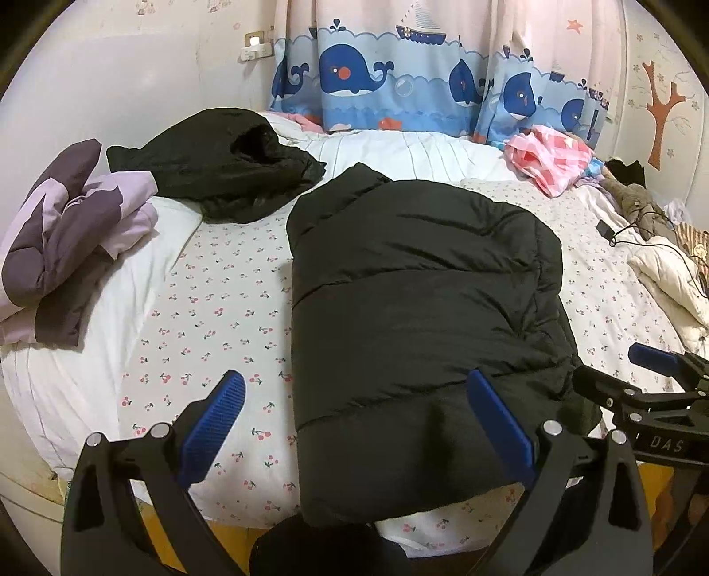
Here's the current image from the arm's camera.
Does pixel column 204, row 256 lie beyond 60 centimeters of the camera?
Nope
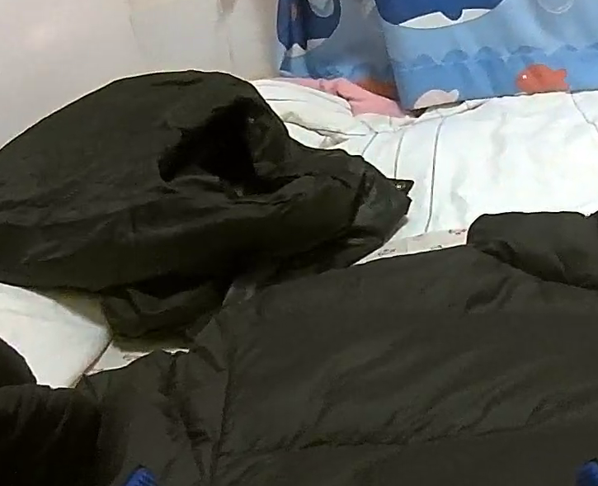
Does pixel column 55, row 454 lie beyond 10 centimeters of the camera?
Yep
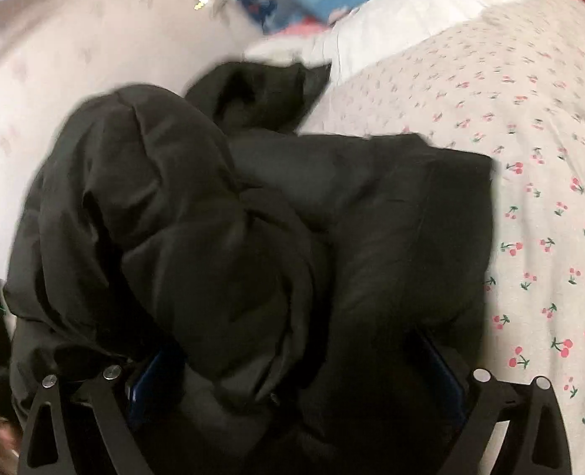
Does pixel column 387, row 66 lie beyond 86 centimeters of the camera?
Nope
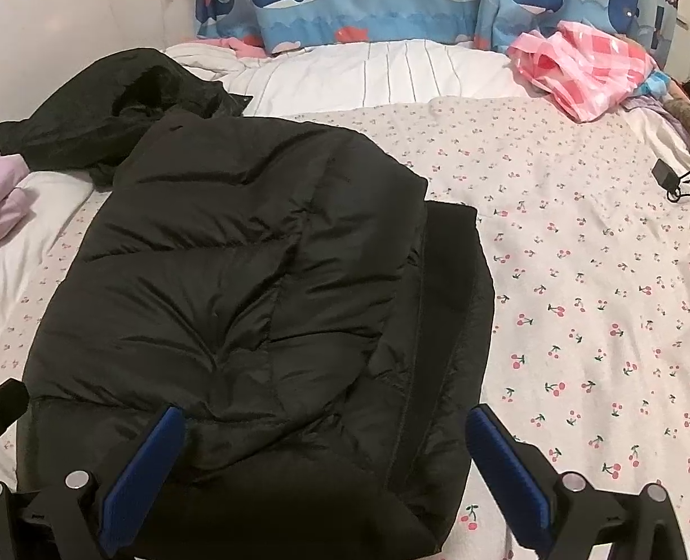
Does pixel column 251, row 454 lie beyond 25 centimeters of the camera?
Nope
